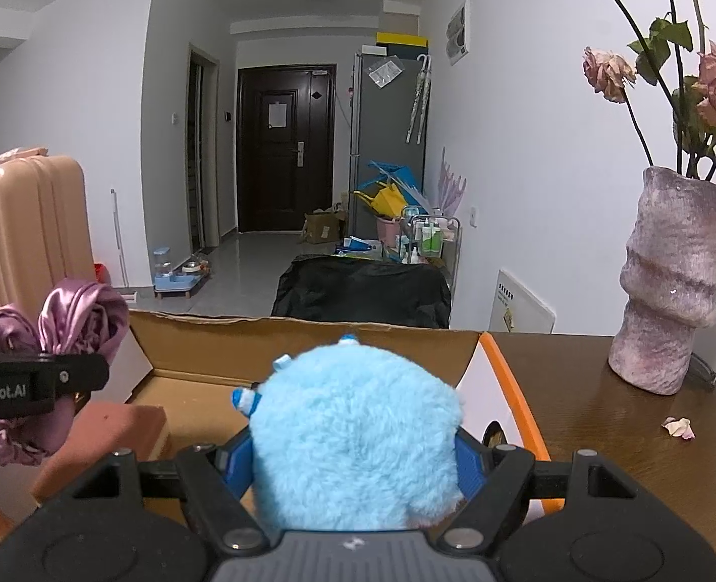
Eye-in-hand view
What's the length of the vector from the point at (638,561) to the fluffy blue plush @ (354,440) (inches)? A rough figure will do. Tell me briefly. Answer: Somewhere around 3 inches.
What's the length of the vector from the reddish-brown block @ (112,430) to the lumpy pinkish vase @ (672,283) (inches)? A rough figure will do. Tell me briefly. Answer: Somewhere around 20 inches.
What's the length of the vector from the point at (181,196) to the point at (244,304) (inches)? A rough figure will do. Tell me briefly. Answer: Somewhere around 51 inches.
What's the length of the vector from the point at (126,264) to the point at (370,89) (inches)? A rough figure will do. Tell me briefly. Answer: Somewhere around 87 inches.
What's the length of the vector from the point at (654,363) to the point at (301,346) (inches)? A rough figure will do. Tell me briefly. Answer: Somewhere around 15 inches.
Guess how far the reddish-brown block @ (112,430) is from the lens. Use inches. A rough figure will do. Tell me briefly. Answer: Estimated at 8 inches.
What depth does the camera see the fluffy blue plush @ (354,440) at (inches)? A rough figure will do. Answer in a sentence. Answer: The fluffy blue plush @ (354,440) sits about 4 inches away.
